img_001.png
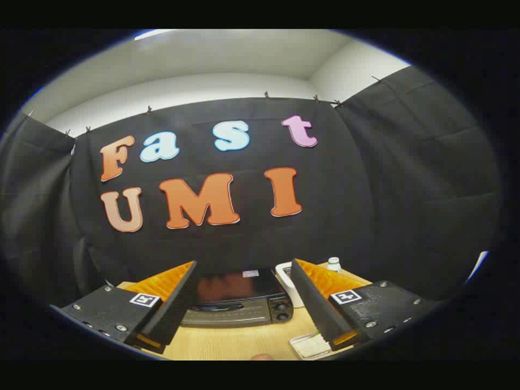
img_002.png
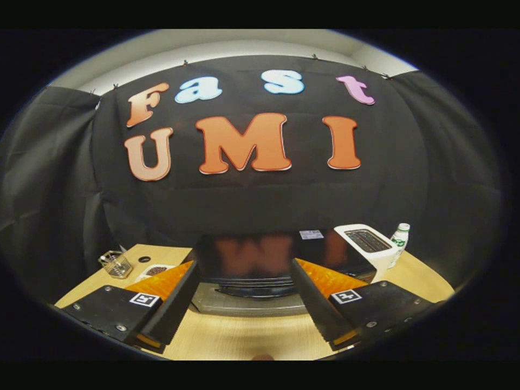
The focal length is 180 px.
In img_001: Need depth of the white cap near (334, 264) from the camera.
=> 521 millimetres
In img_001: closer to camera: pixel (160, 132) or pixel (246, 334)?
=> pixel (246, 334)
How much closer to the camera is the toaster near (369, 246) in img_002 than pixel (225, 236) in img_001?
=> 411 millimetres
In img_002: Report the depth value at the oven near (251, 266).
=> 282 millimetres
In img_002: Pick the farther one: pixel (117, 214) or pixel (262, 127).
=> pixel (117, 214)
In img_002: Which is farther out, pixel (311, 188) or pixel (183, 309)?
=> pixel (311, 188)
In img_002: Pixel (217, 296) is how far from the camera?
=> 264 millimetres
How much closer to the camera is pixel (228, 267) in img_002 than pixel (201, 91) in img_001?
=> 898 millimetres
